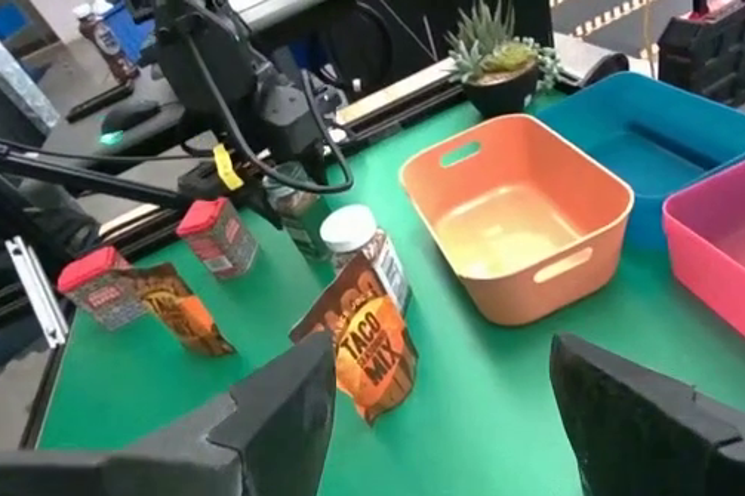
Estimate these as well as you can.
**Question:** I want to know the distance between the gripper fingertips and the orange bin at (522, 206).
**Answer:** ~427 mm

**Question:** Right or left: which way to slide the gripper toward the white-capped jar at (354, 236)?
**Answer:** Left

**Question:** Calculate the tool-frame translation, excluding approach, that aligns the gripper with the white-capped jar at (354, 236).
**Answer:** 50 mm left; 54 mm down

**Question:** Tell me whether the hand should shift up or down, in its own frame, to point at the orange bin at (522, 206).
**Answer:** Down

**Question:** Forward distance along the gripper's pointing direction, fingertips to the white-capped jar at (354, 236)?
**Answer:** ~278 mm

